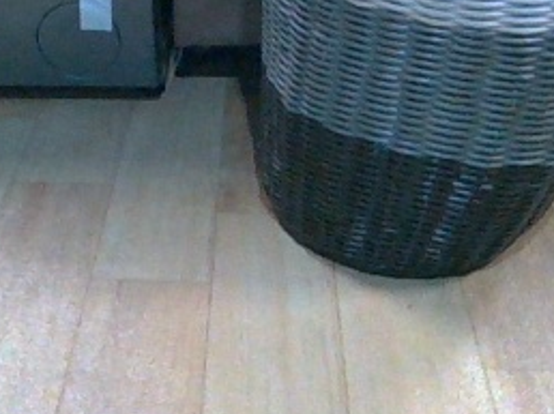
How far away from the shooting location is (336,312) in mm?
873

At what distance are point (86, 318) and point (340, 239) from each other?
0.271 m

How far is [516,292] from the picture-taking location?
2.994 feet

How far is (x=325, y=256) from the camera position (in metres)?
0.932

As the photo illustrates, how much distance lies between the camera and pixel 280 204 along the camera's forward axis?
95.3cm

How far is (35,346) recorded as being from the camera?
0.812 meters

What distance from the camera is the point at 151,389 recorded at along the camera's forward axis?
2.552 feet

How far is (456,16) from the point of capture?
71.9 centimetres

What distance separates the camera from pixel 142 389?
777mm

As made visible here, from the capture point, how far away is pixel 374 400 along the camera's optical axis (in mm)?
790

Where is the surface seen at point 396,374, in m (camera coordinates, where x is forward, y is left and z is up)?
(0.815, -0.105, -0.150)

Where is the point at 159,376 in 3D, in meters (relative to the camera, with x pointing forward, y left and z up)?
(0.792, 0.108, -0.153)

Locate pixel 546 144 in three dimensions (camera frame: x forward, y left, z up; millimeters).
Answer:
(812, -244, 59)
